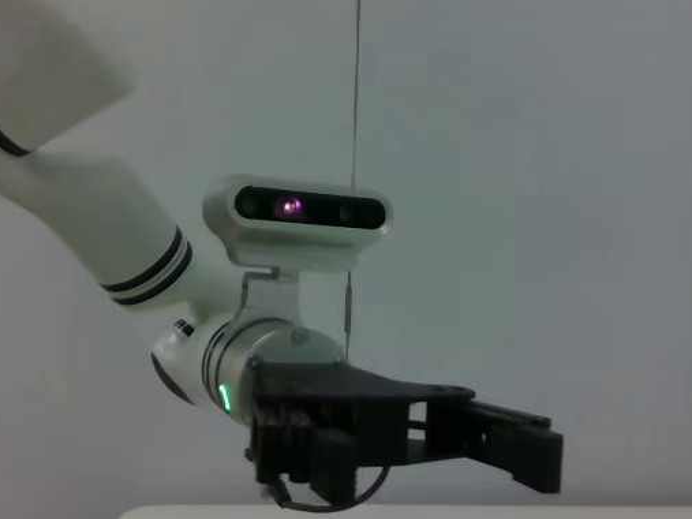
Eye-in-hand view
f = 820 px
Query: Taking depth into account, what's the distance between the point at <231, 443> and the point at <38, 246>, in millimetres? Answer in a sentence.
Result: distance from the point at <231, 443> to the point at <38, 246> is roughly 236mm
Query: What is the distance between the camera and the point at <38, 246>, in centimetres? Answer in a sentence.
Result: The estimated depth of the point at <38, 246> from the camera is 70.5cm.
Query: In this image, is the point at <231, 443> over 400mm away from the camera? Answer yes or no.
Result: yes
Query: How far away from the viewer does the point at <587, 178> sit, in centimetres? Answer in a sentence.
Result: Seen from the camera, the point at <587, 178> lies at a depth of 73.8cm.
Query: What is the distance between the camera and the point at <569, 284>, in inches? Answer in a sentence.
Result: The point at <569, 284> appears at a camera distance of 29.3in.
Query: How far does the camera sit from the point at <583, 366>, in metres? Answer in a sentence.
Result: The point at <583, 366> is at a depth of 0.749m.
